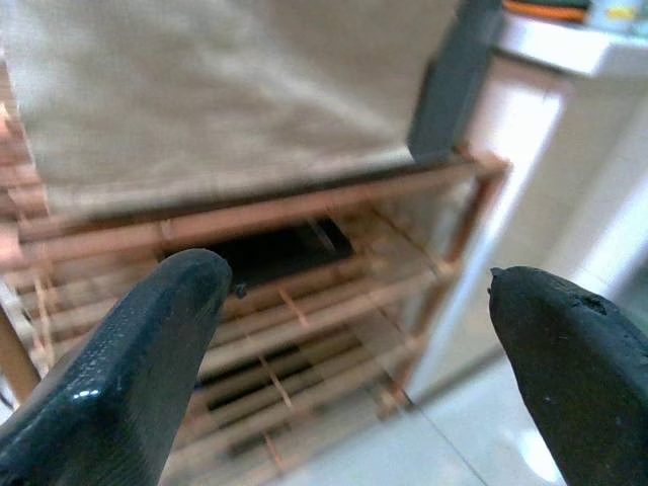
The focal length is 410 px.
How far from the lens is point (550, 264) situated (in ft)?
2.52

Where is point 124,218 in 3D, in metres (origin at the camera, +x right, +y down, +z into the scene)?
(-0.159, -0.016, 0.336)

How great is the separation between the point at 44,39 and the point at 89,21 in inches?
1.16

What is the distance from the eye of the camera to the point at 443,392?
890mm

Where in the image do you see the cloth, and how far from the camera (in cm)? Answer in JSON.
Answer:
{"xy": [224, 91], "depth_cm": 31.3}

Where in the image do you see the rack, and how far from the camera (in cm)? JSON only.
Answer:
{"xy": [304, 304], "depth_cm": 55.9}

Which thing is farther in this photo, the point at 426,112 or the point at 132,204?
the point at 426,112

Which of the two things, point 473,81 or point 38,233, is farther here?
point 473,81

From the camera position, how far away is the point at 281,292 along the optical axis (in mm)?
556

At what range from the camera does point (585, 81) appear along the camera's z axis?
18.95 inches

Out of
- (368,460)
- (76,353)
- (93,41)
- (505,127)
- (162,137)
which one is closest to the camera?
(76,353)

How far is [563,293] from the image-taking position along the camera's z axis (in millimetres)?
80

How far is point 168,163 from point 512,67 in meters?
0.46

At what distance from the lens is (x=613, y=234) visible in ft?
2.72

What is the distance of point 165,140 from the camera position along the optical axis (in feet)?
1.03

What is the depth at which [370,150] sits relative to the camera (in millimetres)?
420

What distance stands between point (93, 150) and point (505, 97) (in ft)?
1.66

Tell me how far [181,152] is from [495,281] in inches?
11.08

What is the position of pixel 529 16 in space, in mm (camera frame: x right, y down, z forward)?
(254, -267, 493)
